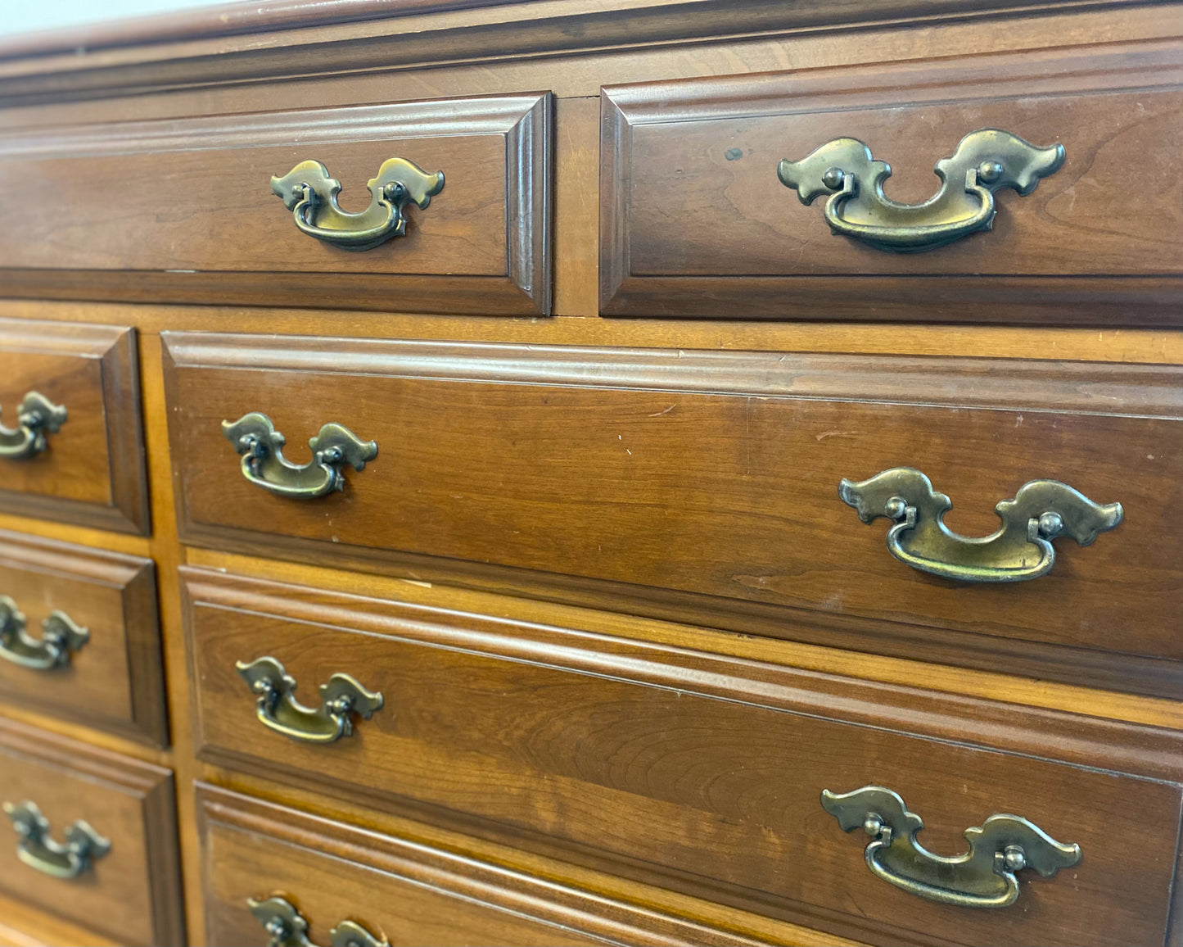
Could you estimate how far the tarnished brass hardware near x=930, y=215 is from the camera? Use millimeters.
482 millimeters
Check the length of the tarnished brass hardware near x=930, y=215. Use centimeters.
12.4 centimeters
